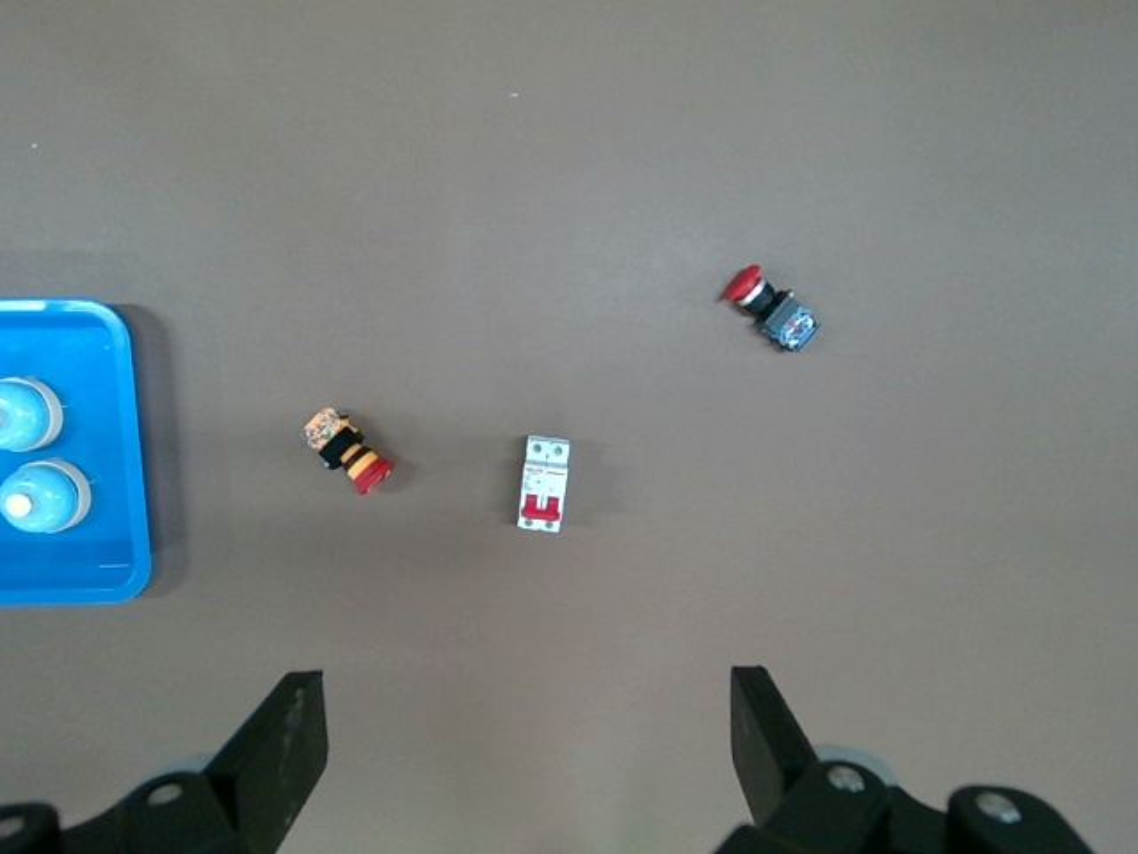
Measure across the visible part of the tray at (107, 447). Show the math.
True span ~ 26.3 cm
Edges: (75, 299), (75, 604)
Span in pixels = 604 - 299 = 305 px
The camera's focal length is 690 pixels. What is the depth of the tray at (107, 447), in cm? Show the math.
Distance = focal length * true span / span in pixels = 690 * 26.3 / 305 = 59.5 cm
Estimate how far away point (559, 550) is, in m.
0.633
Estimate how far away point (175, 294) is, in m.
0.591
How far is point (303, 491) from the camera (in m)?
0.619
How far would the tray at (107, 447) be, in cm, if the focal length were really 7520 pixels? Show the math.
Distance = focal length * true span / span in pixels = 7520 * 26.3 / 305 = 648.4 cm
